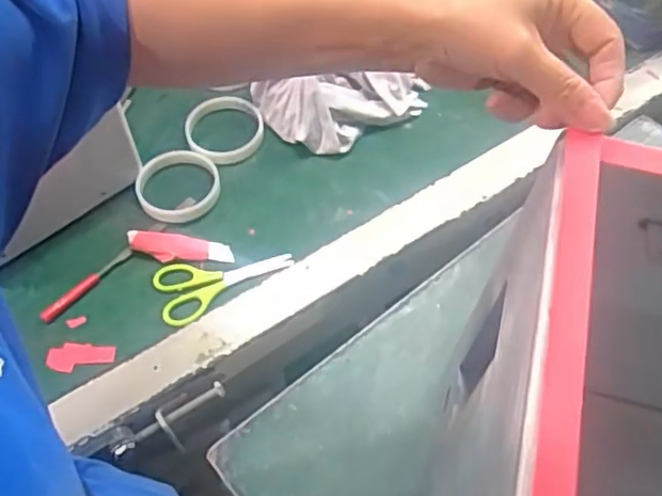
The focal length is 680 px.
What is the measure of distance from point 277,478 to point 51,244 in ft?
1.04

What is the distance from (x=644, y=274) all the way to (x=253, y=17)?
29.3 centimetres

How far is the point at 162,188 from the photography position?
701 millimetres

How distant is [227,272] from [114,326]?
0.372 ft

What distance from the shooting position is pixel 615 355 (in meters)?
0.52

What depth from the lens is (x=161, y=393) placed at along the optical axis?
0.58 meters

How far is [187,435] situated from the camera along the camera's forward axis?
625 millimetres

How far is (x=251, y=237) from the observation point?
2.203ft

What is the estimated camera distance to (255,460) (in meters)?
0.56

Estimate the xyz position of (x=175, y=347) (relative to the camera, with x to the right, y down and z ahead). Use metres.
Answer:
(-0.137, 0.088, 0.596)

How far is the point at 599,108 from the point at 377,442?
36.2cm

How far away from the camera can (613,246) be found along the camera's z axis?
0.43 metres

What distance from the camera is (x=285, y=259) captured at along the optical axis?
65.1 centimetres

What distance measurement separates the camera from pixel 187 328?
0.61 metres

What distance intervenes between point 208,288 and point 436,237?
8.91 inches

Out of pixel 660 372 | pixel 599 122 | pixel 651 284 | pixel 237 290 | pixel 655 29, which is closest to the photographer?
pixel 599 122

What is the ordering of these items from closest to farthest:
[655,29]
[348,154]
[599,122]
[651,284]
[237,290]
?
[599,122]
[651,284]
[237,290]
[348,154]
[655,29]

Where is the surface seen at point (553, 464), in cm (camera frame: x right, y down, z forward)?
(8.2, 8.0, 24.9)

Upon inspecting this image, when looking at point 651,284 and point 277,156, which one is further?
point 277,156

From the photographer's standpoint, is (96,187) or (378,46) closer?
(378,46)

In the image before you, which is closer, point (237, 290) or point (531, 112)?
point (531, 112)

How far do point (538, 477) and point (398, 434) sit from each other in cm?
34.0

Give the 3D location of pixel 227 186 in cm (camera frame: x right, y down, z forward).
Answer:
(-10.9, -6.6, 71.6)
